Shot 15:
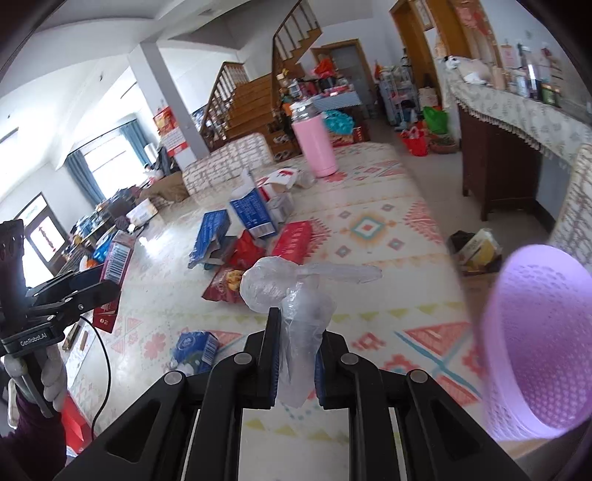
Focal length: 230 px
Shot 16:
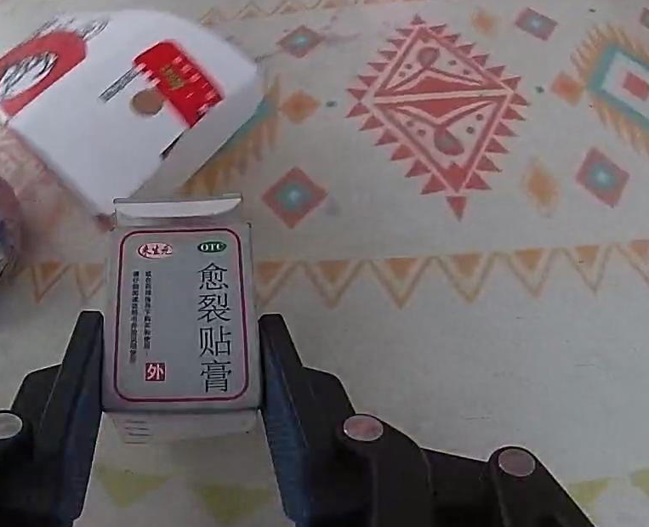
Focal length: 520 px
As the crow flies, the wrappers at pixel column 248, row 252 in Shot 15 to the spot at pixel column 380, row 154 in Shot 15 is 427 millimetres.
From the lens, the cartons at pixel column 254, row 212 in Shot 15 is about 352 millimetres away.
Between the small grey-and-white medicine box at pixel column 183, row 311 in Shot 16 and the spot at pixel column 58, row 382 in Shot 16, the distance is 33 millimetres.
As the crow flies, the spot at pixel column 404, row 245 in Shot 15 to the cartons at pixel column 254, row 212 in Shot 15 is 229 millimetres.
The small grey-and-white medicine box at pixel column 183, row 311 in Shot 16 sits 111 millimetres from the camera.
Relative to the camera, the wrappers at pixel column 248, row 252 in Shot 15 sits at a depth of 346 millimetres.
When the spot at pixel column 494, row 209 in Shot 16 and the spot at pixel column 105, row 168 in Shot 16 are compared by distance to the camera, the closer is the spot at pixel column 105, row 168 in Shot 16.
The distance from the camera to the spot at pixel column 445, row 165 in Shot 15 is 1789 millimetres.
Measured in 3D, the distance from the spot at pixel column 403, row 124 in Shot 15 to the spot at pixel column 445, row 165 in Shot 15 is 1610 millimetres.
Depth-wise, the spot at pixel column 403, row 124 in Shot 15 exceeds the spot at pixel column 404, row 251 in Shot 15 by 2609 millimetres.
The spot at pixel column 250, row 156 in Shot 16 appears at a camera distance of 195 millimetres.
